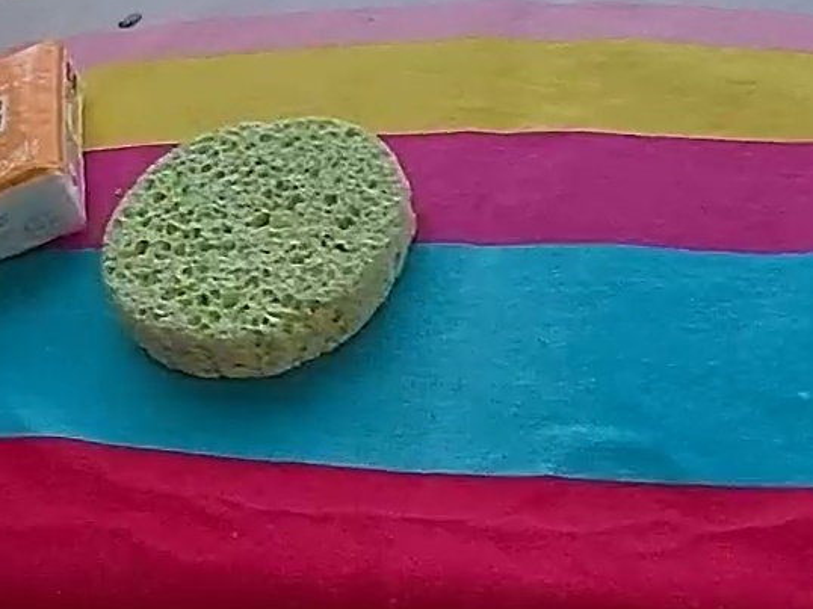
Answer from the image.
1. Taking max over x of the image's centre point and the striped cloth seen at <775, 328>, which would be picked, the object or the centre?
the object
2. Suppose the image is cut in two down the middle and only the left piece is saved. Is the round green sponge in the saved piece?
yes
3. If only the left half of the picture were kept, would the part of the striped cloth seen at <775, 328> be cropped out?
yes
